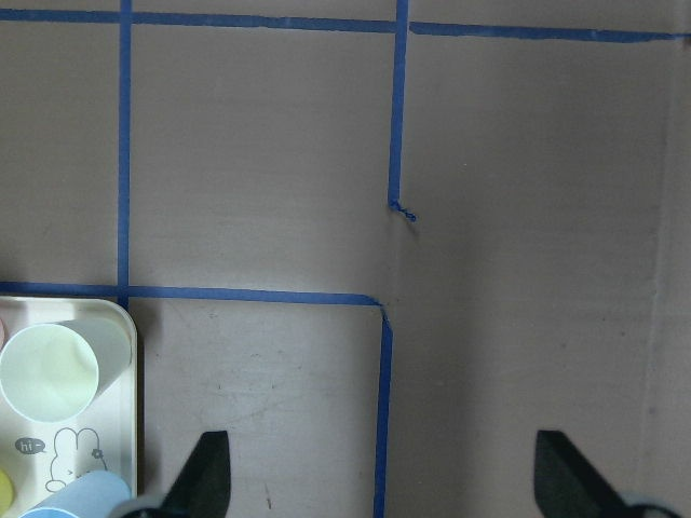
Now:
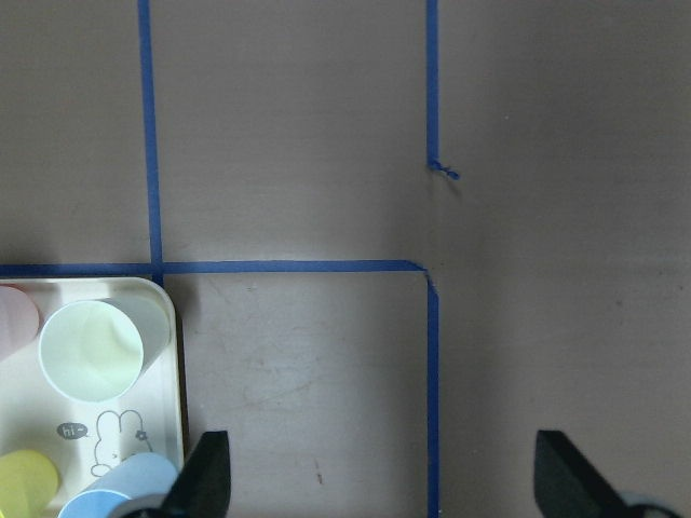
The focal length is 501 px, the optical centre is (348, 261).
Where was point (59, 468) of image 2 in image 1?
[15, 482]
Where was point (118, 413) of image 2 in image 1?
[75, 431]
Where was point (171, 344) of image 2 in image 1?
[131, 366]
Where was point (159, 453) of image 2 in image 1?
[113, 472]
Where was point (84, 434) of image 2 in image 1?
[41, 449]
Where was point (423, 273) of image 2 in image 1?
[379, 308]
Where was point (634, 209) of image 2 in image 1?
[580, 258]
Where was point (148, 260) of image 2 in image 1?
[114, 283]
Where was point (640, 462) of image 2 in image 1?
hidden
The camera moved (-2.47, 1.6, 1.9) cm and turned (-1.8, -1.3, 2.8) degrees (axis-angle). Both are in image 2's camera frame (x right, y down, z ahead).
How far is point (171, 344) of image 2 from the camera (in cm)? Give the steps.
Same point in image 1: (131, 366)
Lens distortion: small
With the camera's turn undone = (131, 366) rotated by (1.8, 1.3, -2.8) degrees = (151, 359)
Shift in x = 151 - 171 = -20 px
Pixels from centre = 151 - 348 = -197 px
Depth = (focal length * move right - pixels from centre * move ahead) / shift = (501 * (-2.47) - (-197) * 1.9) / (-20) = (-1237.47 - (-374.3)) / (-20) = -863.17 / (-20) = 43.2 cm
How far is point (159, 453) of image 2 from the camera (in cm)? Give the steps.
Same point in image 1: (113, 472)
Lens distortion: small
With the camera's turn undone = (113, 472) rotated by (1.8, 1.3, -2.8) degrees = (140, 462)
Shift in x = 140 - 159 = -19 px
Pixels from centre = 140 - 348 = -208 px
Depth = (focal length * move right - pixels from centre * move ahead) / shift = (501 * (-2.47) - (-208) * 1.9) / (-19) = (-1237.47 - (-395.2)) / (-19) = -842.27 / (-19) = 44.3 cm
